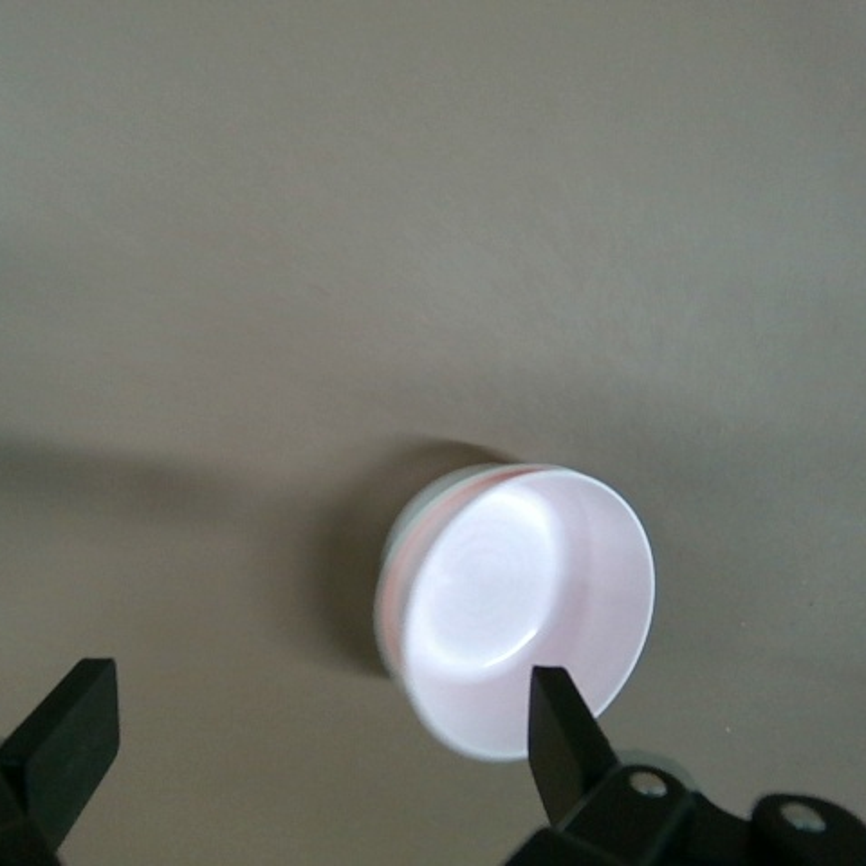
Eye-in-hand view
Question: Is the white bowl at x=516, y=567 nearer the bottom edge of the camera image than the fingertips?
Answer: no

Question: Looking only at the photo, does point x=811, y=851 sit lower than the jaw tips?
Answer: yes

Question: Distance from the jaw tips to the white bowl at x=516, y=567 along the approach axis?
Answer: 14.4 centimeters

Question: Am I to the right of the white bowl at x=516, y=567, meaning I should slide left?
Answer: no

